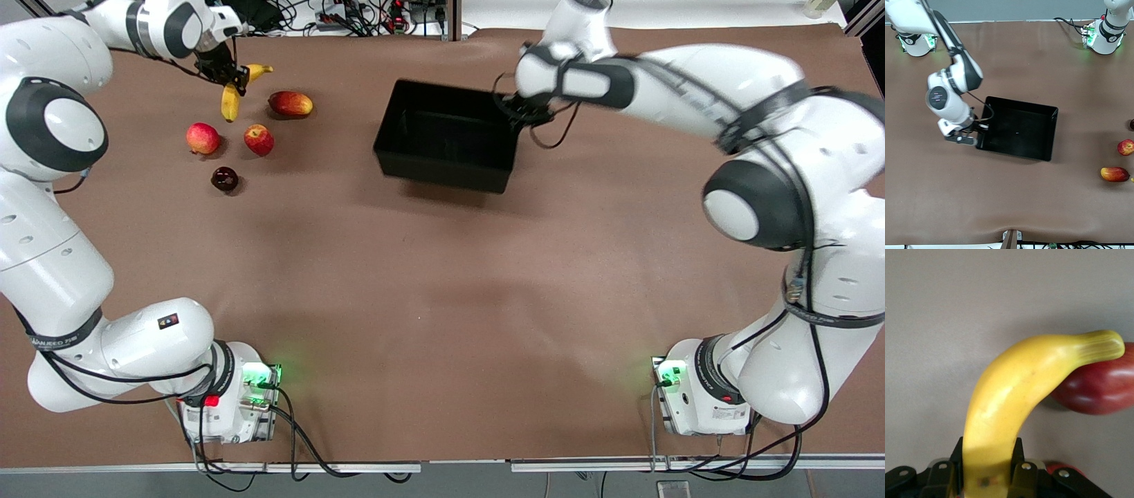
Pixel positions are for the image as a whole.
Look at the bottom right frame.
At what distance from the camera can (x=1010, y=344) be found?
0.795 ft

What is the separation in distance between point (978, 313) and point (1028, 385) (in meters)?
0.144

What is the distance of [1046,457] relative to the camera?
0.849ft

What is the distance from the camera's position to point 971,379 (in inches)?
9.80

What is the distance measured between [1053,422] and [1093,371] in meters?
0.089

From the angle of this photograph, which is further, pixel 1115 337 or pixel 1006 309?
pixel 1006 309

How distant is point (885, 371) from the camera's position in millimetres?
252

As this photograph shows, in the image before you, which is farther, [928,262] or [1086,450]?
[1086,450]

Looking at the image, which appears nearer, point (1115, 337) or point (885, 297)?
point (1115, 337)

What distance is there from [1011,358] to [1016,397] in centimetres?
2.4

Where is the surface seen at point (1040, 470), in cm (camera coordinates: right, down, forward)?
(1.8, 5.6, 12.3)

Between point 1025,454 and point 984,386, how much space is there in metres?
0.161

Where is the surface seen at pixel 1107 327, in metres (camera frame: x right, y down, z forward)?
(0.107, -0.050, 0.237)

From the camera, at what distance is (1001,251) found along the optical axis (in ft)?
0.758

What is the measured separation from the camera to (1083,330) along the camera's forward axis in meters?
0.238

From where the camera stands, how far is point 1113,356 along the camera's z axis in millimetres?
134

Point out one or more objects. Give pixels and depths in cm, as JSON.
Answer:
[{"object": "mango", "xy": [1117, 379], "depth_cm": 18.8}, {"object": "banana", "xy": [1012, 401], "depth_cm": 12.3}]

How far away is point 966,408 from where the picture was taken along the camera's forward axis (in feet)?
0.834
